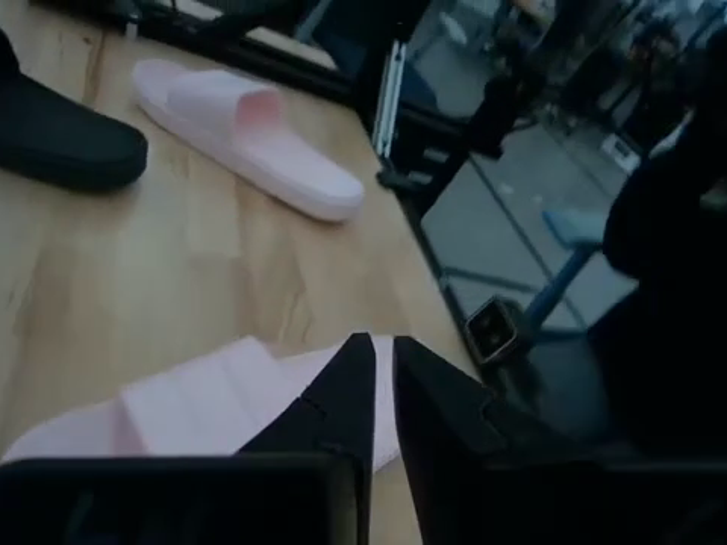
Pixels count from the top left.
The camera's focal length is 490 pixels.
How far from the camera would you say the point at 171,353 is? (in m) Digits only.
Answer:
0.302
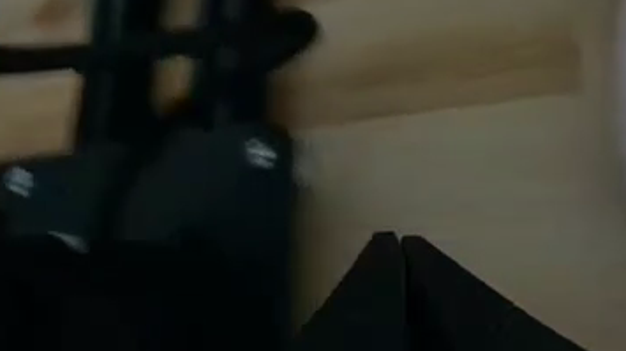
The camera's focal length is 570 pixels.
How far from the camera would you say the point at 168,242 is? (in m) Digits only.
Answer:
0.181
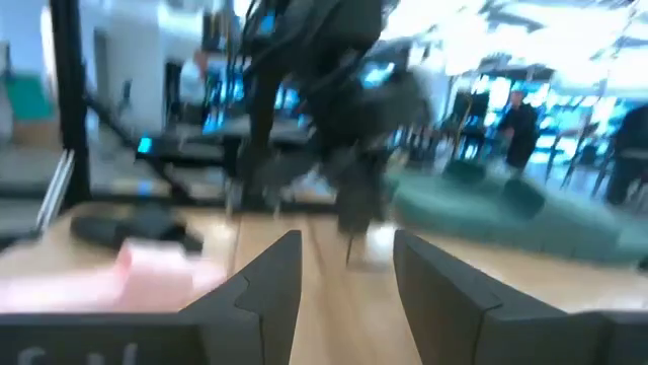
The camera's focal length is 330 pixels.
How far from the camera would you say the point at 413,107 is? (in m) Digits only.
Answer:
0.268
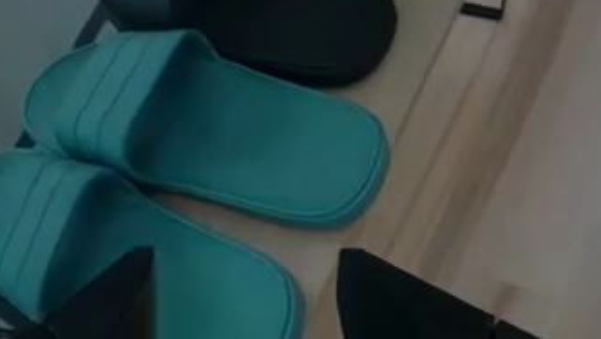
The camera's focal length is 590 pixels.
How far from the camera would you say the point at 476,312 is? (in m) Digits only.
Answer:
0.083
